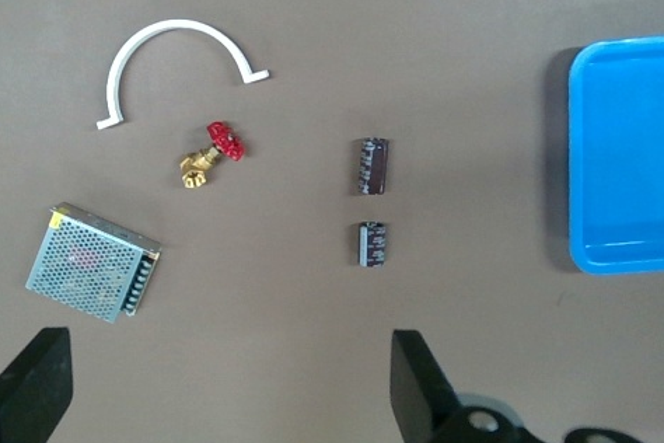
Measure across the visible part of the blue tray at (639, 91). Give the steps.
Real span ~ 26.2 cm
Edge pixels: (638, 39), (638, 271)
Apparent span = 271 - 39 = 232 px
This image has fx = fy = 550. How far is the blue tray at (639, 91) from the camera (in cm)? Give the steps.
Distance = focal length * real span / apparent span = 550 * 26.2 / 232 = 62.1 cm
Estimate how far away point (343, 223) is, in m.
0.646
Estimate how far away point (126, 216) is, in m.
0.647
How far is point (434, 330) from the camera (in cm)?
66.4
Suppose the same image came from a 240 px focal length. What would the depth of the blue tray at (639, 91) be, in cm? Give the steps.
Distance = focal length * real span / apparent span = 240 * 26.2 / 232 = 27.1 cm
